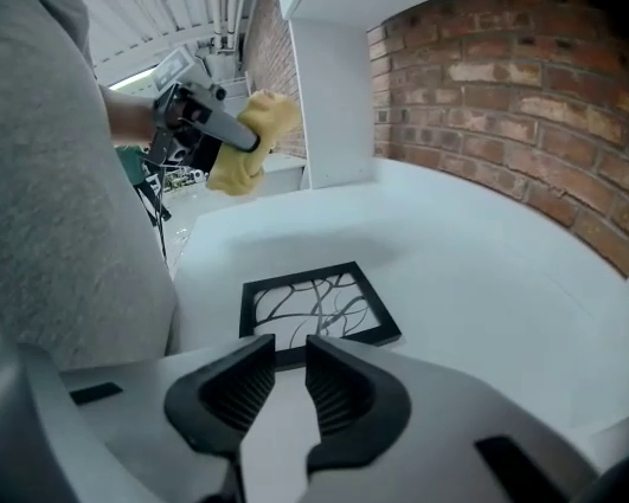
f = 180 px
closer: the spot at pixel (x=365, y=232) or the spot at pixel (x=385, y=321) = The spot at pixel (x=385, y=321)
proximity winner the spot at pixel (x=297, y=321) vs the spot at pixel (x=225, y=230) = The spot at pixel (x=297, y=321)
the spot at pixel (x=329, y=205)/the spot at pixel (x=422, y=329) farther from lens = The spot at pixel (x=329, y=205)
